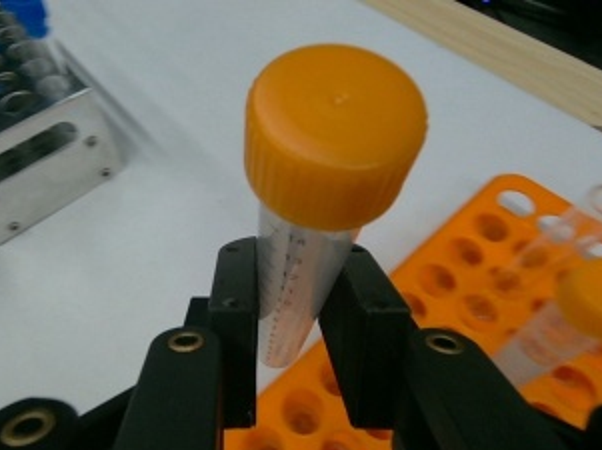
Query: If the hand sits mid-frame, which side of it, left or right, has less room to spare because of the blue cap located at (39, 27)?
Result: left
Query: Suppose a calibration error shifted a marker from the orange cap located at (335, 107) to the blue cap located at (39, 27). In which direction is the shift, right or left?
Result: left
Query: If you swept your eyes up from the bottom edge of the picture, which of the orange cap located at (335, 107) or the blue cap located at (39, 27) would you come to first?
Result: the orange cap
